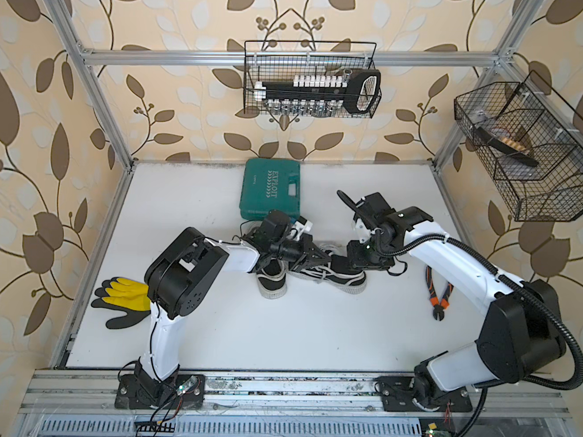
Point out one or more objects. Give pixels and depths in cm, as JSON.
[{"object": "green plastic tool case", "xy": [270, 185], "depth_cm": 109.2}, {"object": "black brush in basket", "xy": [502, 139], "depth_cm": 76.6}]
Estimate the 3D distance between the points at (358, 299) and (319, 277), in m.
0.13
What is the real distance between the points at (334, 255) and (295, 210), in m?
0.20
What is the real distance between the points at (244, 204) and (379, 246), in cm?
48.3
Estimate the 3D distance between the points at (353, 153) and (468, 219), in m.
0.45
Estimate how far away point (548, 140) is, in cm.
75.2
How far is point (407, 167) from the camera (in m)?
1.22
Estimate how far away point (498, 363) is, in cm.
45.8
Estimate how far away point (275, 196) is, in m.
1.06
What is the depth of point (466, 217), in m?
1.12
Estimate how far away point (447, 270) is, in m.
0.53
